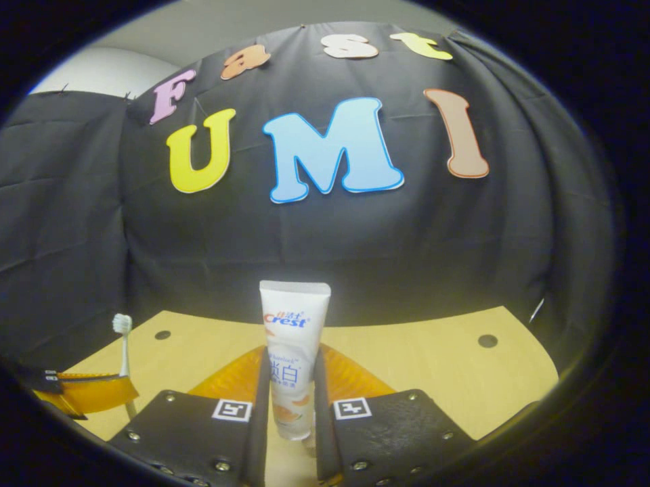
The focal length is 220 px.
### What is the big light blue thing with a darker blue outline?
It is a cut-out letter M.

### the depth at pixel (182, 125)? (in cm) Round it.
58

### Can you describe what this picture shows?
A fisheye view shows a gripper around a tube of Crest toothpaste on a wooden table, with a toothbrush to the left and colorful letters spelling "Fast UMI" on a black curtain behind.

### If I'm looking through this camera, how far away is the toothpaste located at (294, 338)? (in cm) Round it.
11

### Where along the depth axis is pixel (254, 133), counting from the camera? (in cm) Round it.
56

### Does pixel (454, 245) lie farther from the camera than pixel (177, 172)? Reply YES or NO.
NO

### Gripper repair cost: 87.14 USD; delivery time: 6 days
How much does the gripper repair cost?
The gripper repair costs 87.14 USD.

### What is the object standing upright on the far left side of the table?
It is a toothbrush with its bristles pointing up.

